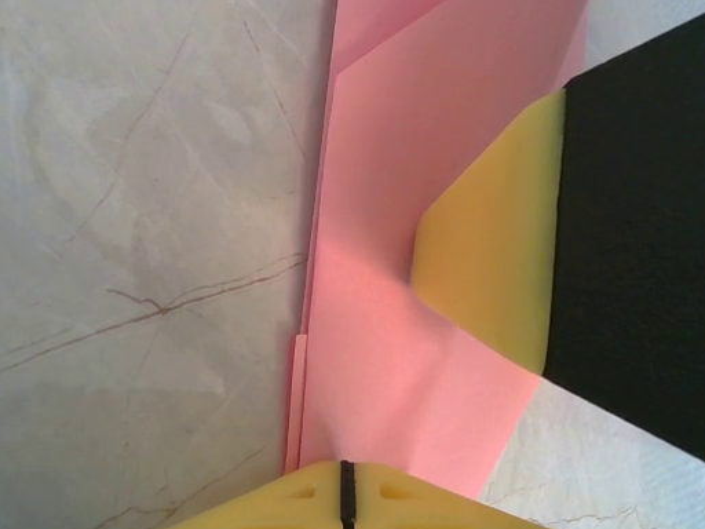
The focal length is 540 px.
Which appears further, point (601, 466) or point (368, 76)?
point (601, 466)

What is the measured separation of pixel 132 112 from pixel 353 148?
0.127 feet

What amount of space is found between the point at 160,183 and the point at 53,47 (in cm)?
2.0

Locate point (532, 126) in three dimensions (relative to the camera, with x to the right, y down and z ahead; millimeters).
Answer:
(24, -18, 72)

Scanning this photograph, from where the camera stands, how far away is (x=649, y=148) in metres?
0.064

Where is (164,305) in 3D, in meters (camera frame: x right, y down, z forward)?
(-0.026, 0.006, 0.075)

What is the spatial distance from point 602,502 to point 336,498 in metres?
0.141

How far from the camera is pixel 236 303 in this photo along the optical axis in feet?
0.270

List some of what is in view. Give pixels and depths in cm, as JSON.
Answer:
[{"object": "paper", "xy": [420, 161], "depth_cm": 10.9}]

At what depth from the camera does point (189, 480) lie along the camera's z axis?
7.8 centimetres

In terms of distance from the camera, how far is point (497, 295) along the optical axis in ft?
0.243

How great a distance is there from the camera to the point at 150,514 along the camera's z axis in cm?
7.4

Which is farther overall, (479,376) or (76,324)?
(479,376)

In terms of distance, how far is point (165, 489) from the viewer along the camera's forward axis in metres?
0.075

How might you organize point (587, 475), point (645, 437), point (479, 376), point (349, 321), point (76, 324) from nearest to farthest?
1. point (76, 324)
2. point (349, 321)
3. point (479, 376)
4. point (587, 475)
5. point (645, 437)

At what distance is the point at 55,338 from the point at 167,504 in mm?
29

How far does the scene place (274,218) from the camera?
87 millimetres

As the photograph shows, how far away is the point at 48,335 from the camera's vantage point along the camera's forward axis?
0.065 meters
